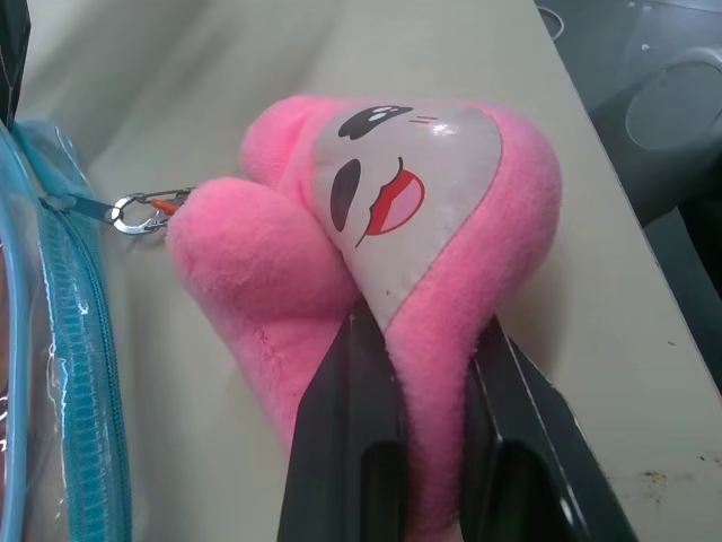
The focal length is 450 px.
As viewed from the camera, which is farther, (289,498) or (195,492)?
(195,492)

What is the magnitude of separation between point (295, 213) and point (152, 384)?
0.070 metres

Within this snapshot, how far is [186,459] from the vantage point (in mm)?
111

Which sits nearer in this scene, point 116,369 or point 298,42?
point 116,369

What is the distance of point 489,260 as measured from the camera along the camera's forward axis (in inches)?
2.52

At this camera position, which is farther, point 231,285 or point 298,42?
point 298,42

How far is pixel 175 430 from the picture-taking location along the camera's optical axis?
0.115m

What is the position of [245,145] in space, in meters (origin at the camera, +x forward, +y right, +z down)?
(0.131, -0.034, -0.038)

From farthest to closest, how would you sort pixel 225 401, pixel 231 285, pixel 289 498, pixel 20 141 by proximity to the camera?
pixel 20 141, pixel 225 401, pixel 231 285, pixel 289 498

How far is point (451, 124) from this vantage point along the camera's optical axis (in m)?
0.078

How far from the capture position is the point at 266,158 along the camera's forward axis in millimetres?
124

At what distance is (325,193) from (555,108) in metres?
0.096

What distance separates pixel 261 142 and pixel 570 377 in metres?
0.102

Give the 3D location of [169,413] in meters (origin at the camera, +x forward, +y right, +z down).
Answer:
(0.118, -0.051, 0.038)

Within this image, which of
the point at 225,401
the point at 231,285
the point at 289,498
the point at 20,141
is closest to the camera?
the point at 289,498

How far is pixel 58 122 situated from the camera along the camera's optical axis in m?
0.199

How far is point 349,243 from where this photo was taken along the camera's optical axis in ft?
0.270

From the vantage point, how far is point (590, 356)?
10.5 centimetres

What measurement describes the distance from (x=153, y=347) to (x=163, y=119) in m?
0.108

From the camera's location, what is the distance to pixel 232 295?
85mm

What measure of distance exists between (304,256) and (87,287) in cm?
7.9

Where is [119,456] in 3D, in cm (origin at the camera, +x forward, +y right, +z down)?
(11.3, -6.2, 4.7)

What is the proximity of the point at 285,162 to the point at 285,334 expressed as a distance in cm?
5.2
